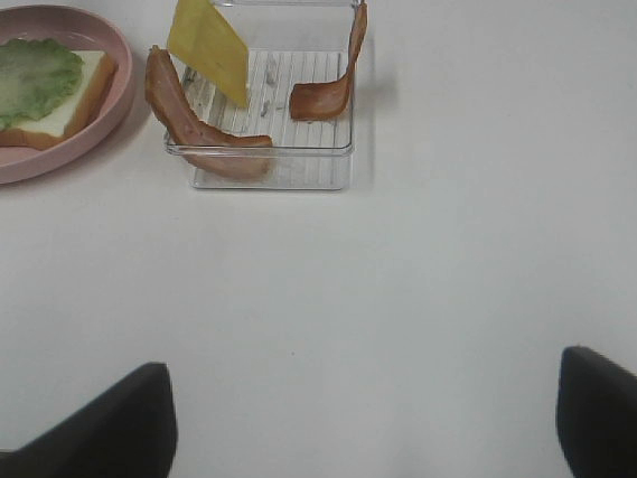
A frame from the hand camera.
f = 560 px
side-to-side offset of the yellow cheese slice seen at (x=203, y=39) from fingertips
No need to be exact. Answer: 0.12 m to the left, approximately.
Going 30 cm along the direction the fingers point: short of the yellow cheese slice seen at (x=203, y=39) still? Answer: Yep.
